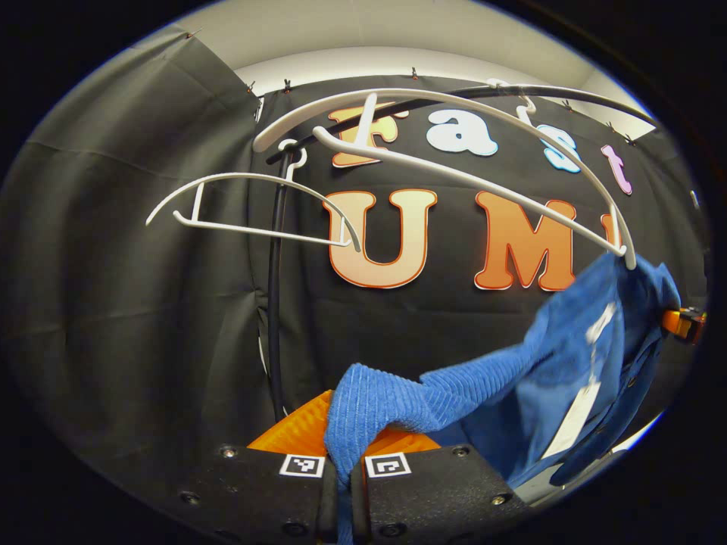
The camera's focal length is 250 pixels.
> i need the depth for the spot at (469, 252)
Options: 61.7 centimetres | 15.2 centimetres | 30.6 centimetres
61.7 centimetres
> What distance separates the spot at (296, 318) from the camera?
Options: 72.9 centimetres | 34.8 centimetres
72.9 centimetres
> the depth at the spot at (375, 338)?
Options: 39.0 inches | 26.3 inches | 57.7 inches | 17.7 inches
26.3 inches
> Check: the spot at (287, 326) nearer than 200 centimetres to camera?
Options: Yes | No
Yes
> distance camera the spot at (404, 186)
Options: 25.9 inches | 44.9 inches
25.9 inches
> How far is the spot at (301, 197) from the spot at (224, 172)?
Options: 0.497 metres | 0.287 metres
0.287 metres
